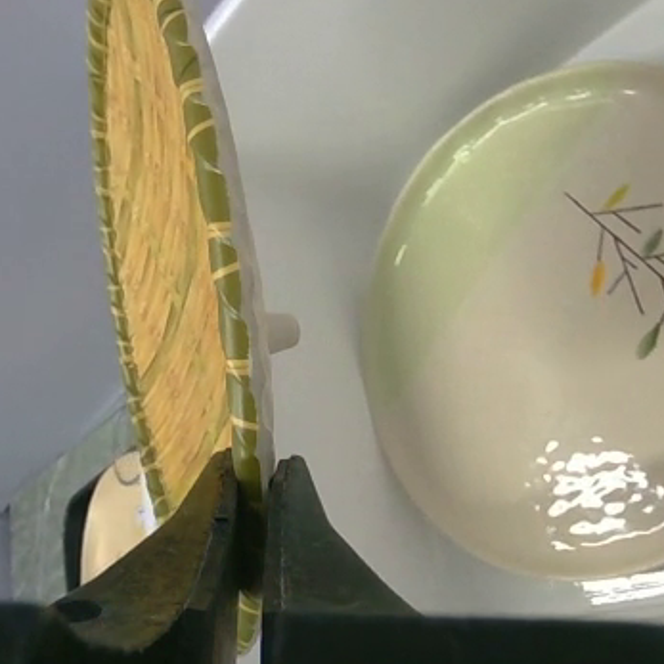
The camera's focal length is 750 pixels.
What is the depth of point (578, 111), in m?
0.305
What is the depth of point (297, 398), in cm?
36.5
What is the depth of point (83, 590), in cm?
8.2
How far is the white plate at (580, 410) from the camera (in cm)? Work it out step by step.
True size ≈ 20.1 cm
Opposite edges: (533, 572), (659, 69)
Size in pixels = √((659 - 533)² + (572 - 69)²) = 519 px
Depth = focal length × true size / size in pixels = 750 × 20.1 / 519 = 29.0 cm
